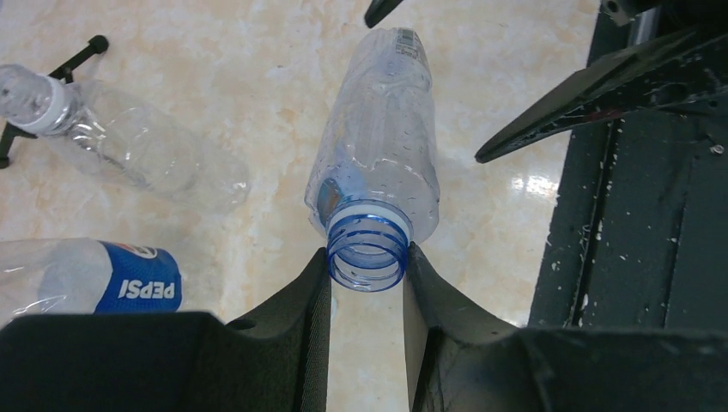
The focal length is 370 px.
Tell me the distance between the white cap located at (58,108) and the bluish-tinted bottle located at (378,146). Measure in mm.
180 millimeters

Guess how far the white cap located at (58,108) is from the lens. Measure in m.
0.197 meters

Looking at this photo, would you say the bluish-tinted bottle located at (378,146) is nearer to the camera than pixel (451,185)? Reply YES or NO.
YES

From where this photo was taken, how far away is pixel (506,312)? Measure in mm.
327 millimeters

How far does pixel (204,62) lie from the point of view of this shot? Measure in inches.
16.4 inches

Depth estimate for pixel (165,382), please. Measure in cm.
3.0 centimeters

